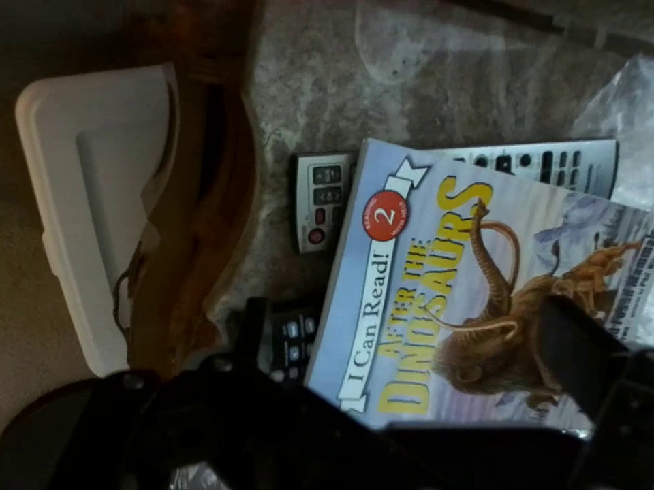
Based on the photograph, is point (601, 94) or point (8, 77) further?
point (8, 77)

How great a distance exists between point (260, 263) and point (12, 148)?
0.582 metres

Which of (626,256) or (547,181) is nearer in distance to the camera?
(547,181)

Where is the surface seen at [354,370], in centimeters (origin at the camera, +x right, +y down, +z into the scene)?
(1.4, 6.7, 26.4)

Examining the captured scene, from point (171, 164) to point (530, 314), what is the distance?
268 mm

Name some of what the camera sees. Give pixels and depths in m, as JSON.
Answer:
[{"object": "silver remote", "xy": [563, 167], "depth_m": 0.282}, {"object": "white lid", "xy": [79, 156], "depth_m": 0.566}, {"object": "book", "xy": [372, 292], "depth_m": 0.254}, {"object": "black remote", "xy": [291, 339], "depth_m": 0.250}, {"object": "cluttered table", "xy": [290, 101], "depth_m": 0.237}]

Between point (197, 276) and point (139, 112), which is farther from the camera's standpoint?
point (139, 112)

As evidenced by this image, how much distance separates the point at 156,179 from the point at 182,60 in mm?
97

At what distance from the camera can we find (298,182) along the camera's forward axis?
0.781ft

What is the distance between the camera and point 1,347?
749mm

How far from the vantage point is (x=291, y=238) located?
0.841ft

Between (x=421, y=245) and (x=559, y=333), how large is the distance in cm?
11.6

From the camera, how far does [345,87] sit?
24.5cm

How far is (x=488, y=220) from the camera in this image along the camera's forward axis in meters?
0.272

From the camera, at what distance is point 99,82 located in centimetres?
55.1

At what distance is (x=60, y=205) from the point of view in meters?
0.575

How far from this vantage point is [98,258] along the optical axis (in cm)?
61.9

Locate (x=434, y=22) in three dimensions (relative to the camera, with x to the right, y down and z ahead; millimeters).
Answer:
(53, -111, 252)
